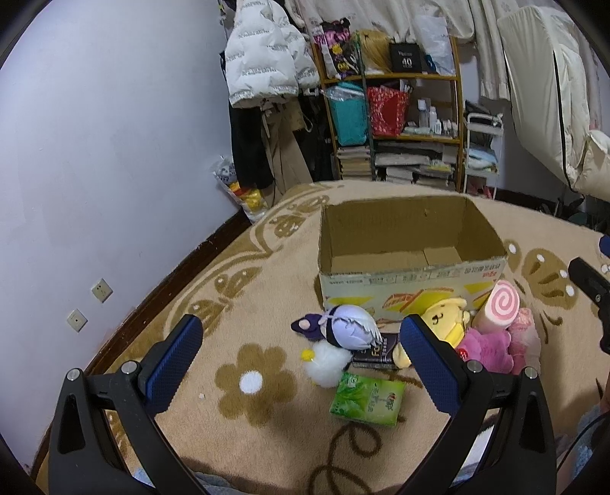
Question: Quick one: depth of the white fluffy toy at (328,362)?
Answer: 24 cm

Question: Estimate depth: the dark booklet at (376,348).
Answer: 26 cm

Question: How much is the distance from point (117,313) to the purple-haired doll at (345,329)?
Answer: 116 cm

Question: Please tell me the depth of the pink swirl cushion at (498,310) as seen from the camera.
Answer: 22 cm

Question: the camera and the pink bear plush at (484,345) less than 10 cm apart? Yes or no?
Answer: no

Question: Work out which of the purple-haired doll at (345,329) and point (272,55) is closer to the camera.
Answer: the purple-haired doll at (345,329)

